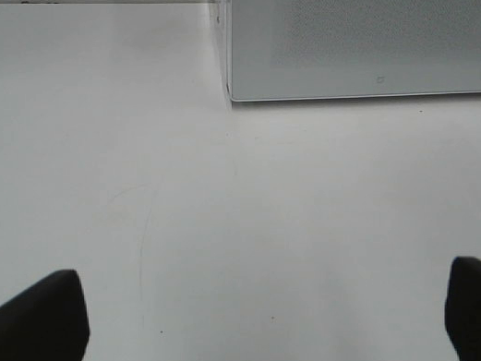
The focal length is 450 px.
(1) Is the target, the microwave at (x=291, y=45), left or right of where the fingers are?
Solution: Right
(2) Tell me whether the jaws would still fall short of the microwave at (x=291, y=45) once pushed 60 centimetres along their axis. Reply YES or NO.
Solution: NO
